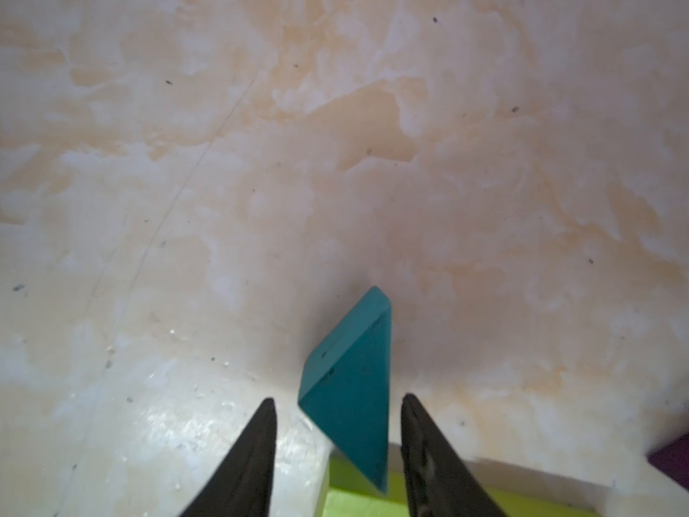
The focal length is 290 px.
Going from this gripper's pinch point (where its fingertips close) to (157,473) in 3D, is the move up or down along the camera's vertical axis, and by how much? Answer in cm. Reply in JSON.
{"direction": "down", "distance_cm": 3.2}

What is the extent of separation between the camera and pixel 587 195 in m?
0.12

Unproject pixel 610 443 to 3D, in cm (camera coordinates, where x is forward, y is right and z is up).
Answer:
(12.8, 11.2, -7.3)

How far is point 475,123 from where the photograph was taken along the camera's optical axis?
11.5 cm

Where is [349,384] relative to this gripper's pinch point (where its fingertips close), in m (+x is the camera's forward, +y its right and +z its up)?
(-0.008, 0.005, 0.014)

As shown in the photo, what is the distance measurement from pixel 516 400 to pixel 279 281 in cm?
10.8

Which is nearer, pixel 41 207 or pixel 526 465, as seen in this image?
pixel 41 207

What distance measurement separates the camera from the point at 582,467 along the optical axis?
0.13m

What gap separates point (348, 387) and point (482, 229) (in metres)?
0.08

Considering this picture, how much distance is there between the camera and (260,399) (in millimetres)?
116

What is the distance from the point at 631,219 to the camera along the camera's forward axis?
0.402 ft

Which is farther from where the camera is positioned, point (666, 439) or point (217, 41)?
point (666, 439)

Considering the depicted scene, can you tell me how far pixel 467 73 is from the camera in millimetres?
114

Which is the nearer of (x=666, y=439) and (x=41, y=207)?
(x=41, y=207)

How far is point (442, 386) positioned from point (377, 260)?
0.06 meters

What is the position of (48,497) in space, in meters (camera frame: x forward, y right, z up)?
(0.113, -0.120, -0.090)

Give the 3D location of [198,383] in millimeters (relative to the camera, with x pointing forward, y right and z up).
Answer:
(114, -59, -46)

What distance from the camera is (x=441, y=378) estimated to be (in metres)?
0.12

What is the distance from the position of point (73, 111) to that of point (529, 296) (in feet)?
0.62

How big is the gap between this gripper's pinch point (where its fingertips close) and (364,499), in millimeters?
35

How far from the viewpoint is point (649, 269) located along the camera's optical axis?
12.5 centimetres

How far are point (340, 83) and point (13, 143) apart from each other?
0.12 meters

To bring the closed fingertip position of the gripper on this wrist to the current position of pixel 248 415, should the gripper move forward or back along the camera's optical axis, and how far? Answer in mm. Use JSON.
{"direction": "forward", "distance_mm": 21}

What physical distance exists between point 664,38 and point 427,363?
15.2 cm

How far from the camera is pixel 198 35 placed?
0.10m
